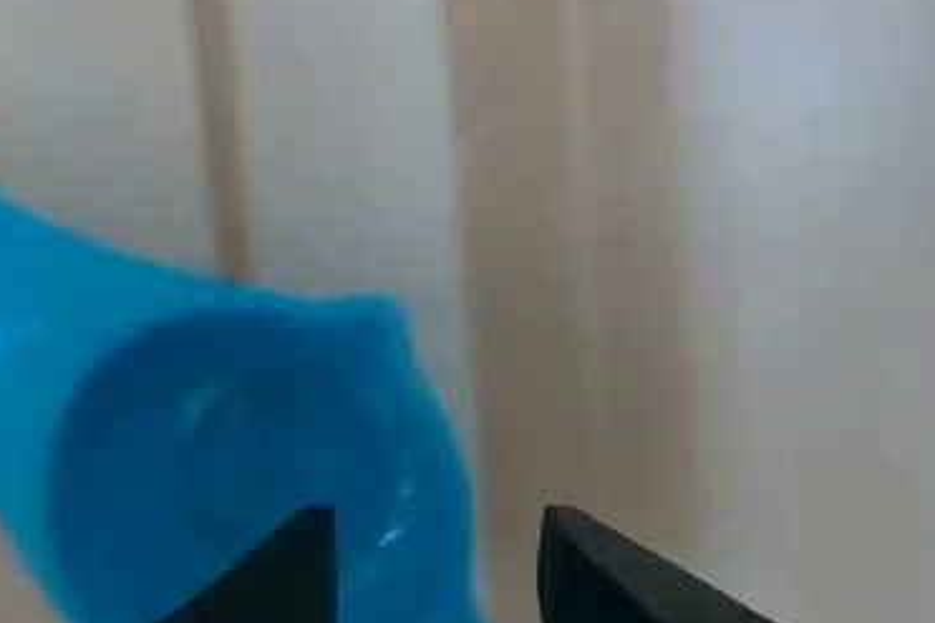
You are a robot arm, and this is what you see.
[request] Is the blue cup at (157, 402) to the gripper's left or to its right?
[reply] left
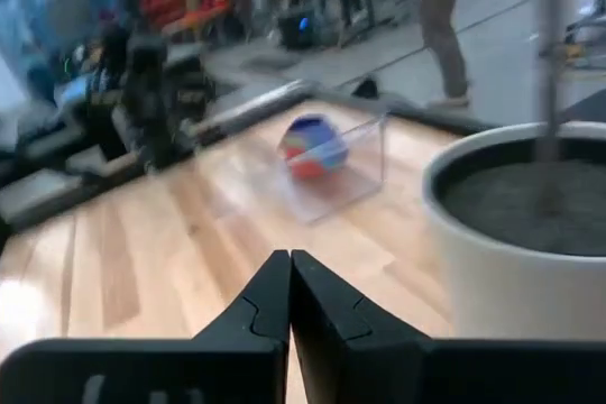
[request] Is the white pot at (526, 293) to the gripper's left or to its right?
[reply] right
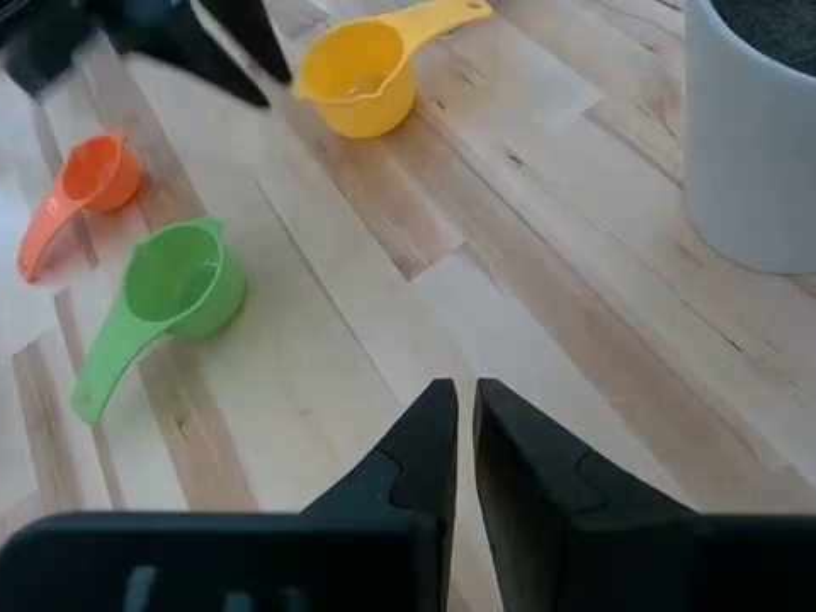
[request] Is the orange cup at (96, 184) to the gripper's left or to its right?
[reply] left
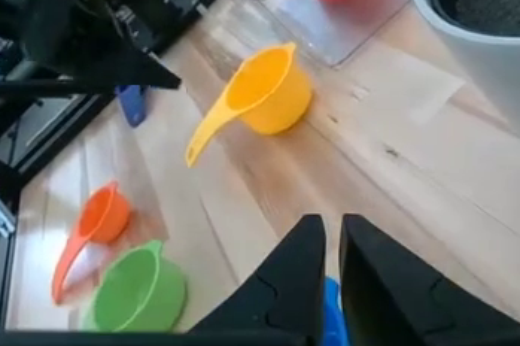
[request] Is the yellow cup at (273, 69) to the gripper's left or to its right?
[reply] left
